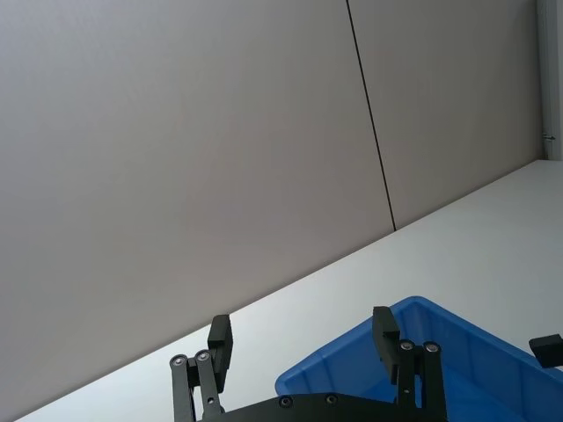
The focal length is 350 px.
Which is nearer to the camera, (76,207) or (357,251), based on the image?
(76,207)

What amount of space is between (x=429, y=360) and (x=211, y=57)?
479mm

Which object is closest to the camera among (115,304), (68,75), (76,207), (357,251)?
(68,75)

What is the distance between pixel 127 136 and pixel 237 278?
27.5cm

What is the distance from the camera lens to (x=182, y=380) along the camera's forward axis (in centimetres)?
15.2

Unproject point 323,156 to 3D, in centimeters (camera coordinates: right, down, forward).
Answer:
(6.9, -8.6, 59.7)

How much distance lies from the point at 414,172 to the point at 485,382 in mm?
440

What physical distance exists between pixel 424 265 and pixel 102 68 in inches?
21.26

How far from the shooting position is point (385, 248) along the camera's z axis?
625mm

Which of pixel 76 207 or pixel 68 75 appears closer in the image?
pixel 68 75

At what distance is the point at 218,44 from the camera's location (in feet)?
1.638

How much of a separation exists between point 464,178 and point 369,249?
0.921ft

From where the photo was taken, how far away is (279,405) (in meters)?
0.134

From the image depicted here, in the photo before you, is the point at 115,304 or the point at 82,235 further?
the point at 115,304

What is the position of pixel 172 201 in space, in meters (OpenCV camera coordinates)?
(-0.163, -0.006, 0.513)

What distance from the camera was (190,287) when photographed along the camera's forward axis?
54.6cm

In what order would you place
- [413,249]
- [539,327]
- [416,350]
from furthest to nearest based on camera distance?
[413,249] > [539,327] > [416,350]

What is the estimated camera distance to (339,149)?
1.993 feet

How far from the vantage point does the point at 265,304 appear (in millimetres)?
568

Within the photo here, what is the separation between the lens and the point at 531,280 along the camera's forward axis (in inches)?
17.27

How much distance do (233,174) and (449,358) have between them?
1.224 ft

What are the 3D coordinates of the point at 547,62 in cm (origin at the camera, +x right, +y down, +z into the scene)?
(55.3, -29.9, 71.8)

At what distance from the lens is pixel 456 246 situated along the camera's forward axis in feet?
1.841
